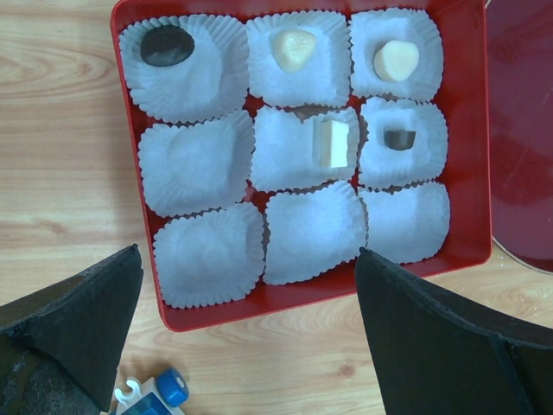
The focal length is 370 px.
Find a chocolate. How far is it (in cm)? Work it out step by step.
Pixel: (167, 43)
Edge pixels: (140, 46), (193, 46)
Size in pixels = 193 - 140 = 53 px
True size: about 3.6 cm
Distance = focal length * true size / size in pixels = 370 * 3.6 / 53 = 25.1 cm
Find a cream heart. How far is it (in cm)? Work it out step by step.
Pixel: (294, 43)
Edge pixels: (294, 29), (294, 72)
Size in pixels = 72 - 29 = 43 px
True size: about 3.0 cm
Distance = focal length * true size / size in pixels = 370 * 3.0 / 43 = 25.8 cm
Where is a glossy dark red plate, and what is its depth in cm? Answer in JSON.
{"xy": [548, 51], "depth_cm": 34.0}
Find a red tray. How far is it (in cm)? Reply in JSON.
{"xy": [263, 302], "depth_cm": 27.3}
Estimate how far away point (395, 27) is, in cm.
29.2
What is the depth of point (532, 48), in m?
0.335
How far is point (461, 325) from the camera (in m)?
0.077
